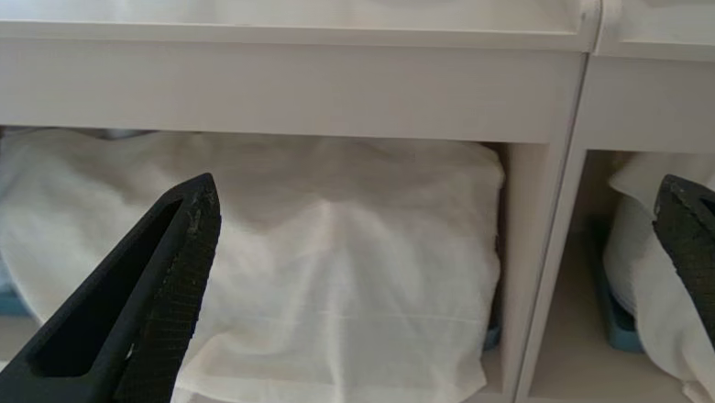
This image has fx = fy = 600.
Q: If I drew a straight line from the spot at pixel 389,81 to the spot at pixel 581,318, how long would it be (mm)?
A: It's about 539 millimeters.
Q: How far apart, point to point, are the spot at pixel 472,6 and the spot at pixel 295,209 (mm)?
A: It's about 360 millimeters.
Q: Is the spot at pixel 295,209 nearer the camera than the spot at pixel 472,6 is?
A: no
